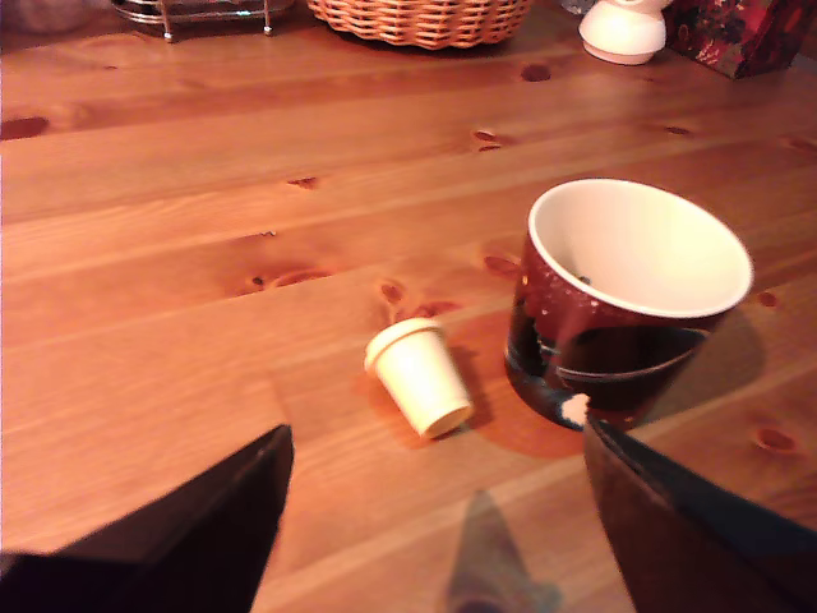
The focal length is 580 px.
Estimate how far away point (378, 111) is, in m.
0.439
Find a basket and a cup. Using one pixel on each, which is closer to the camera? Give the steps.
Basket: at (429, 24), depth ≈ 49.3 cm
Cup: at (631, 273), depth ≈ 26.2 cm
Comparison: 26.2 < 49.3
Answer: cup
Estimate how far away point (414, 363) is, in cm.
22.9
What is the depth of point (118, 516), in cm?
20.5
